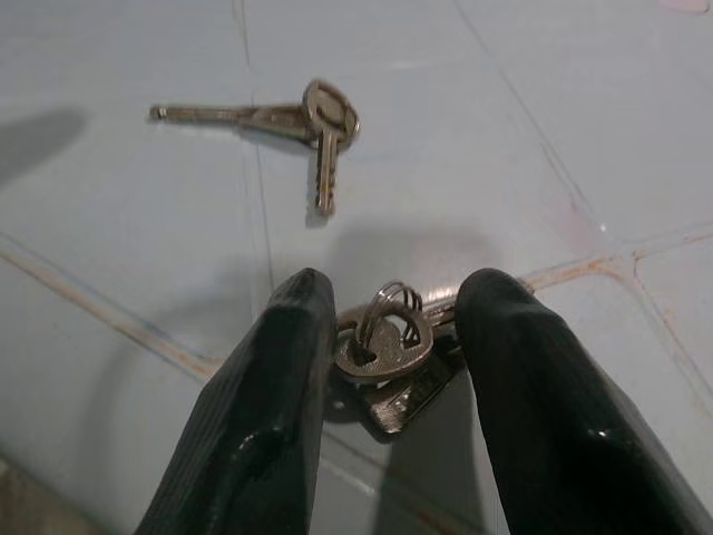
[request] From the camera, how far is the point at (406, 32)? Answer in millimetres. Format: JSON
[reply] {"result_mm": 214}
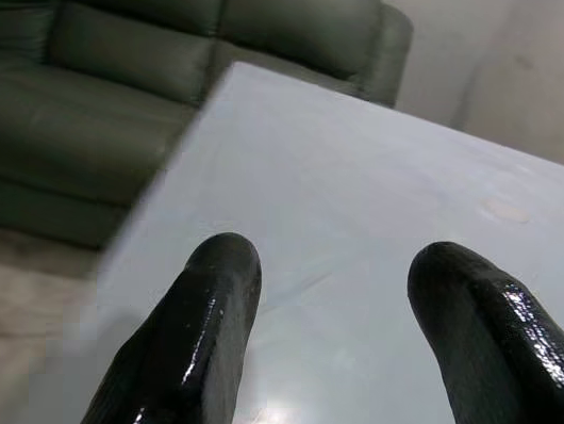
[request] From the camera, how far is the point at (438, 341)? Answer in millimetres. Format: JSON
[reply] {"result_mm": 88}
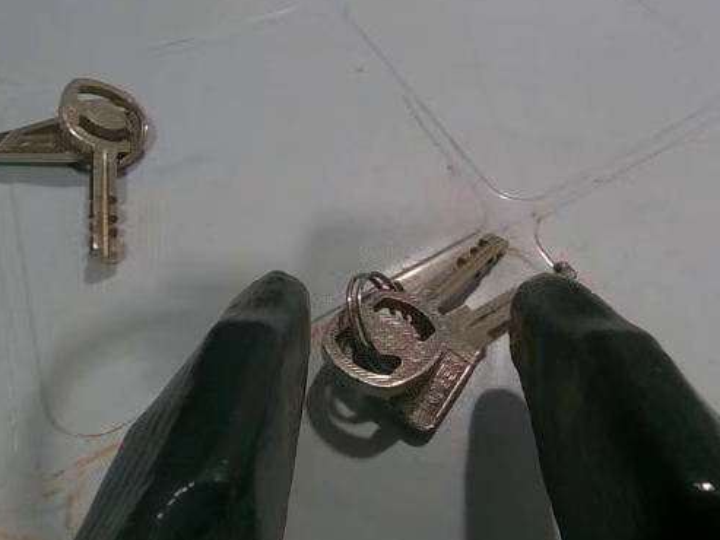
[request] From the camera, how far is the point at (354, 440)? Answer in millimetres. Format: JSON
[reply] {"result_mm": 107}
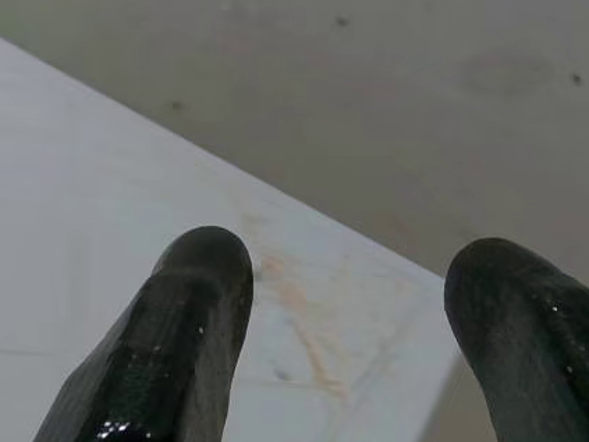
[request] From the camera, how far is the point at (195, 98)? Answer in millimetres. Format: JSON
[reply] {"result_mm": 833}
